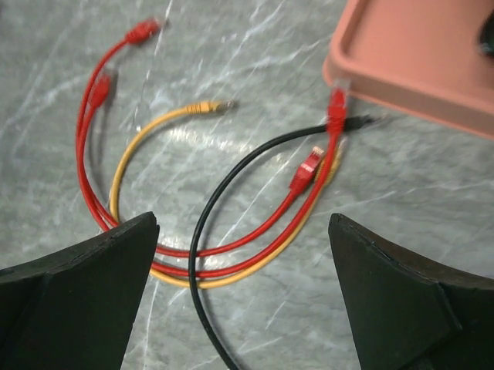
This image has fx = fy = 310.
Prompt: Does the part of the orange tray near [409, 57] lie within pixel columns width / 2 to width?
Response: yes

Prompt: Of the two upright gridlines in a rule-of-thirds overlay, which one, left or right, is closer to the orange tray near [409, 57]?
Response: right

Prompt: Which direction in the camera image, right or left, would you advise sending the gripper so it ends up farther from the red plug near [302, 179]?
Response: left

